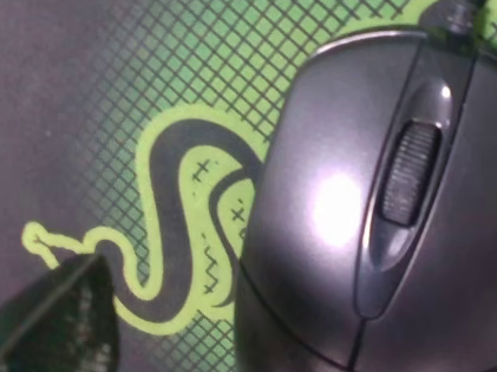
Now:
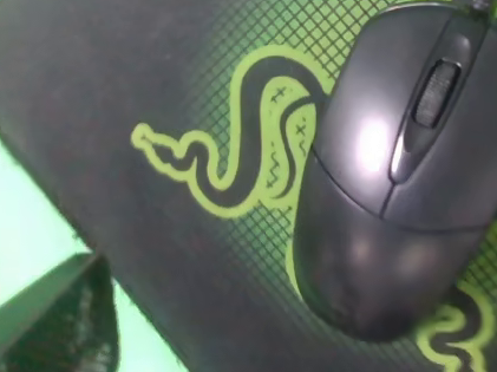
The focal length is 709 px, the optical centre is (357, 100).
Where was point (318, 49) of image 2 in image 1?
[243, 104]
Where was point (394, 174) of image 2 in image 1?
[363, 304]
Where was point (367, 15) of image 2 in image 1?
[304, 53]
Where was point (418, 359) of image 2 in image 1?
out of view
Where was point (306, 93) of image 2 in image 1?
[237, 166]
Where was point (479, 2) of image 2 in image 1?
[458, 23]
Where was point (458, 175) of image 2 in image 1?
[456, 292]
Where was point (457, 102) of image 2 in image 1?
[441, 182]
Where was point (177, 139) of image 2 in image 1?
[80, 240]
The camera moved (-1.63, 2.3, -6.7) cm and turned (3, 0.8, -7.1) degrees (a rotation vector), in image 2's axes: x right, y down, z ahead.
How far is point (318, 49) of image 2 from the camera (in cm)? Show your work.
Same point in image 1: (243, 104)
Lens distortion: small
Corrected for the turn = (243, 104) rotated by (-3, -0.8, 7.1) degrees = (231, 126)
Shift in x = 231 - 318 = -87 px
Pixels from centre = 231 - 357 = -126 px
Depth = (focal length * move right - pixels from centre * move ahead) / shift = (709 * (-1.63) - (-126) * (-6.7)) / (-87) = (-1155.67 - 844.2) / (-87) = -1999.87 / (-87) = 23.0 cm
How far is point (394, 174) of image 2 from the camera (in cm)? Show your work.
Same point in image 1: (363, 304)
Lens distortion: small
Corrected for the turn = (363, 304) rotated by (-3, -0.8, 7.1) degrees = (325, 343)
Shift in y = 343 - 174 = 169 px
Pixels from centre = 343 - 100 = 243 px
Depth = (focal length * move down - pixels from centre * move ahead) / shift = (709 * 2.3 - 243 * (-6.7)) / 169 = (1630.7 - (-1628.1)) / 169 = 3258.8 / 169 = 19.3 cm
